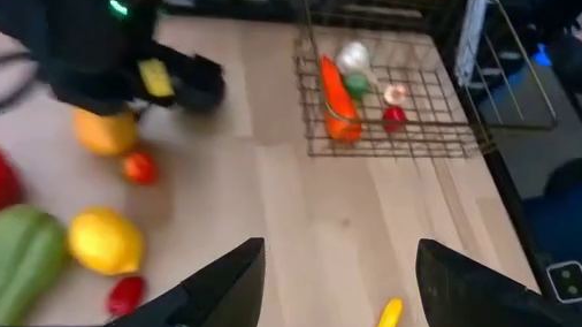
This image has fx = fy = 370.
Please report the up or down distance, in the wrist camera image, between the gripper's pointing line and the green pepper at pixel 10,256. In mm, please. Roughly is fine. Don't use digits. Down ninety-one millimetres
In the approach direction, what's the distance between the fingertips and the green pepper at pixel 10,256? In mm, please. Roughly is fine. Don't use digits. One hundred forty-six millimetres
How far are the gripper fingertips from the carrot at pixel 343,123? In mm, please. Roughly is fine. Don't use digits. Three hundred fifty-three millimetres
